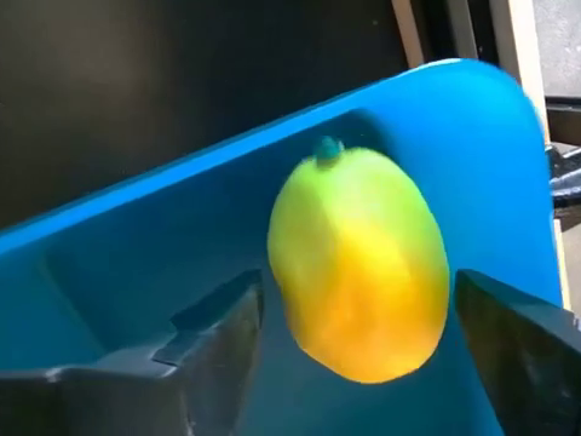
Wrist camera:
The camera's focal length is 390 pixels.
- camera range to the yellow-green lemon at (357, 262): 89 millimetres.
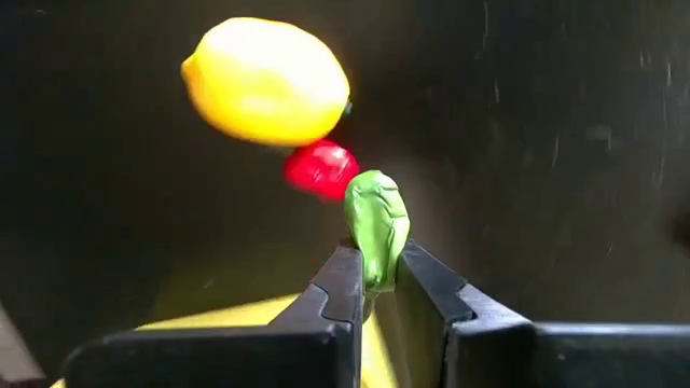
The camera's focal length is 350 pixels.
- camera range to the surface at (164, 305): 224 millimetres.
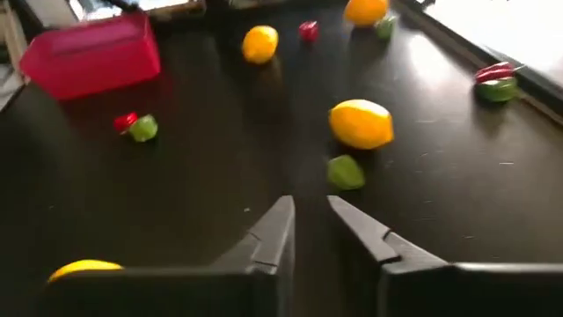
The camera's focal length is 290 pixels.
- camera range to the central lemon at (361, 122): 297 millimetres.
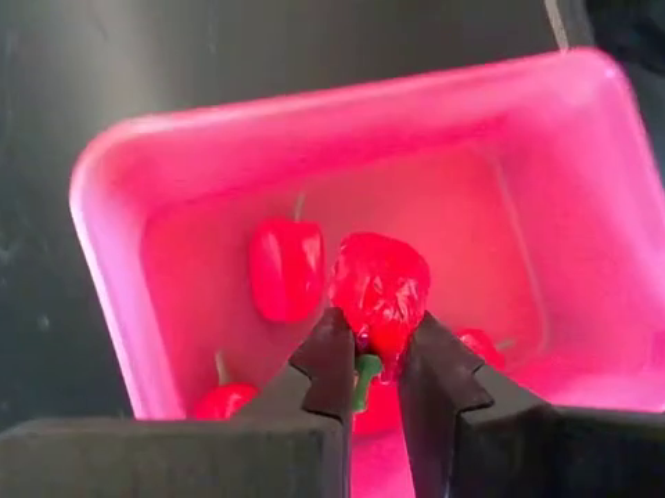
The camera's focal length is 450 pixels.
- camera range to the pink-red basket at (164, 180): 147 millimetres.
